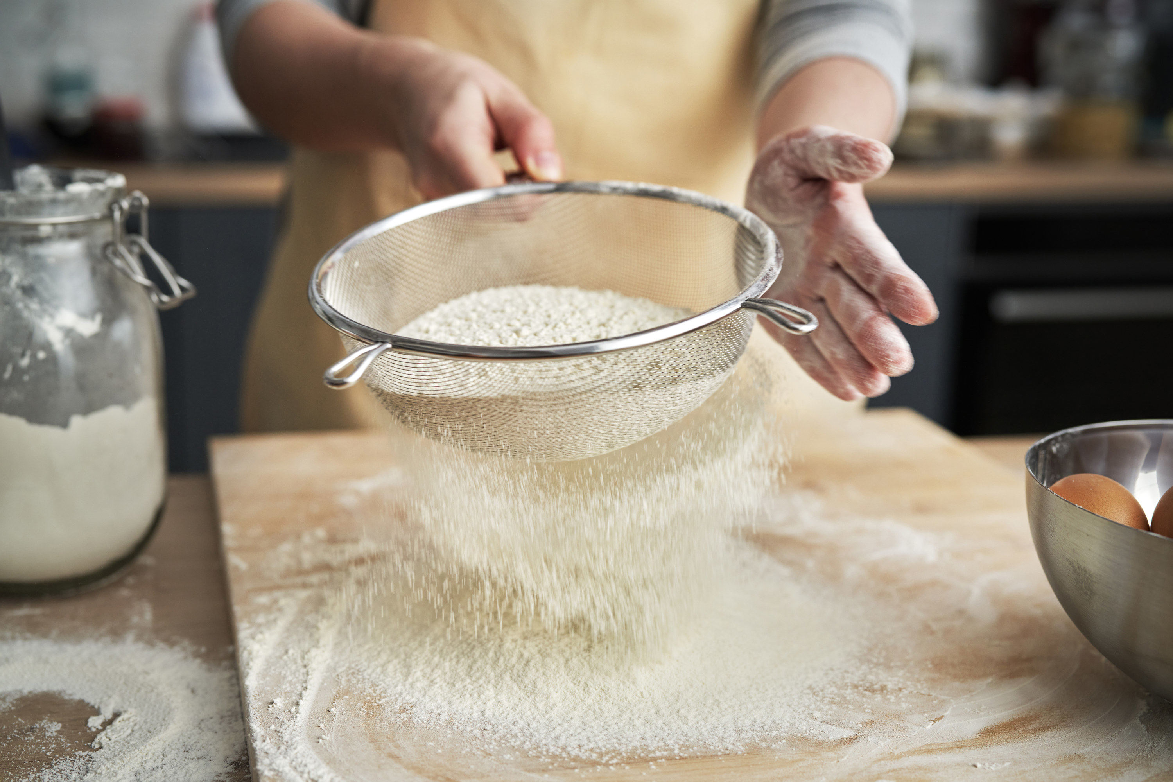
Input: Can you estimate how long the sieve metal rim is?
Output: around 20.4 centimeters
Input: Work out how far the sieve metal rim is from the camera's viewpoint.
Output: Somewhere near 64.6 centimeters.
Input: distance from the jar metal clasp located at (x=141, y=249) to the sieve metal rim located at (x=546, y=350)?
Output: Roughly 24.4 centimeters.
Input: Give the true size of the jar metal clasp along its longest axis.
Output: It comes to about 5.7 centimeters.
